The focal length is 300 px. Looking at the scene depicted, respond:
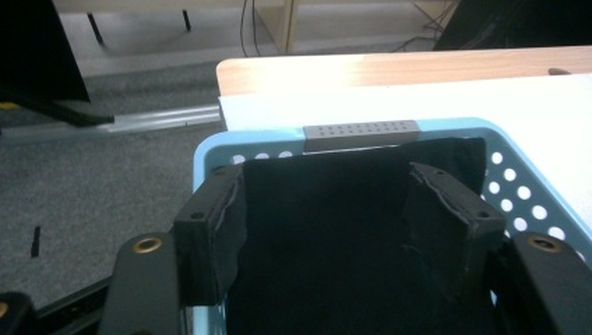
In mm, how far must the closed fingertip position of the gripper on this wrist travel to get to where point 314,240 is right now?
84

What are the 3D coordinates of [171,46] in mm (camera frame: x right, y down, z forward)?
(-616, -591, 1476)

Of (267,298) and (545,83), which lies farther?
(545,83)

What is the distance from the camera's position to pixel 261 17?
172.0cm

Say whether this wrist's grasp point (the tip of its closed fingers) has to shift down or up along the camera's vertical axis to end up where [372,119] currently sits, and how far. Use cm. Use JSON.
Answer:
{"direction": "up", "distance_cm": 6.0}

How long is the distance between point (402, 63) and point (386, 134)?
0.305m

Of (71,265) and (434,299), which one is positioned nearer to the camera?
(434,299)

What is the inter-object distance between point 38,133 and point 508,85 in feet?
4.400

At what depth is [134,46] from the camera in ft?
4.721

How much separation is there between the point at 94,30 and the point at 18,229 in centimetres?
102.2

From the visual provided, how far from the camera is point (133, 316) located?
0.050 meters

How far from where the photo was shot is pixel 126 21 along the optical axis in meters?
1.553

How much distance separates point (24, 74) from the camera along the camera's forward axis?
924 millimetres

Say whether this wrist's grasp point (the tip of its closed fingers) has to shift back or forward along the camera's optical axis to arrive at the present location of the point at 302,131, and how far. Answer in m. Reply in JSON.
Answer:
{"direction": "forward", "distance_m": 0.076}

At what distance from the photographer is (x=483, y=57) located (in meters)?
0.497

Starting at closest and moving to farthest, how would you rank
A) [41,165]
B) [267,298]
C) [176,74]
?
1. [267,298]
2. [41,165]
3. [176,74]

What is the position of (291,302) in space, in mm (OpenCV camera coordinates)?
(-3, 80, 180)

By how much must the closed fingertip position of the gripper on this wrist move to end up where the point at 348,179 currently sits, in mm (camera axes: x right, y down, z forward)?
(22, 0, 75)

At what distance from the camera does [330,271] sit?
189 mm

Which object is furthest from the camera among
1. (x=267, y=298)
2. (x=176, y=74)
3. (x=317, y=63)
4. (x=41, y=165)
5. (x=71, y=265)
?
(x=176, y=74)

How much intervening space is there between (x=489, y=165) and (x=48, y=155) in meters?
1.269

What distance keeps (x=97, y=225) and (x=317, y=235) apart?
947 mm

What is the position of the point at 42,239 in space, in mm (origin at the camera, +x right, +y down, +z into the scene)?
(-725, 206, 857)

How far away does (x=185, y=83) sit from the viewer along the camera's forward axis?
1.327 metres

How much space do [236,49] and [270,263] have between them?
1532 millimetres

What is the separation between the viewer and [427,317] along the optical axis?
18.9 centimetres
